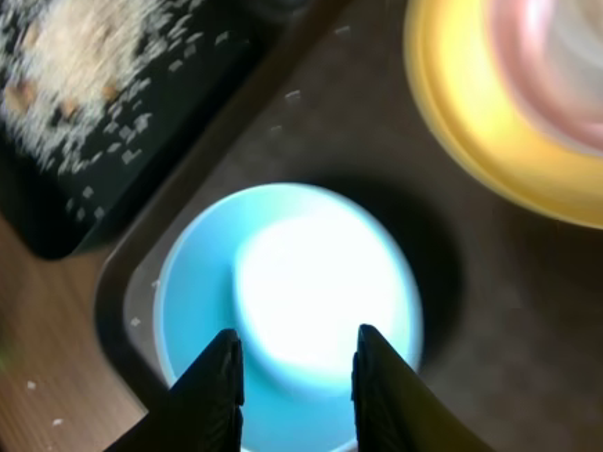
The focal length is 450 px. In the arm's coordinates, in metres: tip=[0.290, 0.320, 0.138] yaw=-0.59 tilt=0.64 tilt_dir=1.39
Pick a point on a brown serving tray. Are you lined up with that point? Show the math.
Brown serving tray: at (580, 350)
Spot straight below the gripper: (369, 311)
Gap right in the picture ≈ 0.094 m
Gap up in the picture ≈ -0.015 m
Picture right, in the arm's axes = (cos(yaw), sin(yaw)) = (cos(-0.59), sin(-0.59)) = (0.831, -0.556)
Picture up, in the arm's axes = (-sin(yaw), cos(yaw)) = (0.556, 0.831)
Move = gap right * picture right + gap up * picture up = 0.094 * (0.831, -0.556) + (-0.015) * (0.556, 0.831) = (0.070, -0.065) m
Goal = tip + move = (0.290, 0.320) + (0.070, -0.065) = (0.360, 0.255) m
Length of the move = sqrt(0.070^2 + (-0.065)^2) = 0.096 m
Lined up (within 0.02 m)? 0.096 >= 0.02, so no
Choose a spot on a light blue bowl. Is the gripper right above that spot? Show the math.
Light blue bowl: at (295, 423)
Spot straight below the gripper: (369, 311)
Gap right in the picture ≈ -0.038 m
Gap up in the picture ≈ -0.057 m
Picture right, in the arm's axes = (cos(yaw), sin(yaw)) = (cos(-0.59), sin(-0.59)) = (0.831, -0.556)
Picture up, in the arm's axes = (-sin(yaw), cos(yaw)) = (0.556, 0.831)
Move = gap right * picture right + gap up * picture up = -0.038 * (0.831, -0.556) + (-0.057) * (0.556, 0.831) = (-0.063, -0.026) m
Goal = tip + move = (0.290, 0.320) + (-0.063, -0.026) = (0.227, 0.294) m
Length of the move = sqrt((-0.063)^2 + (-0.026)^2) = 0.068 m
Lined up (within 0.02 m)? 0.068 >= 0.02, so no
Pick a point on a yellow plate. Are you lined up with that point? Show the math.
Yellow plate: at (595, 191)
Spot straight below the gripper: (369, 311)
Gap right in the picture ≈ 0.103 m
Gap up in the picture ≈ 0.056 m
Picture right, in the arm's axes = (cos(yaw), sin(yaw)) = (cos(-0.59), sin(-0.59)) = (0.831, -0.556)
Picture up, in the arm's axes = (-sin(yaw), cos(yaw)) = (0.556, 0.831)
Move = gap right * picture right + gap up * picture up = 0.103 * (0.831, -0.556) + 0.056 * (0.556, 0.831) = (0.117, -0.011) m
Goal = tip + move = (0.290, 0.320) + (0.117, -0.011) = (0.407, 0.309) m
Length of the move = sqrt(0.117^2 + (-0.011)^2) = 0.118 m
Lined up (within 0.02 m)? 0.118 >= 0.02, so no
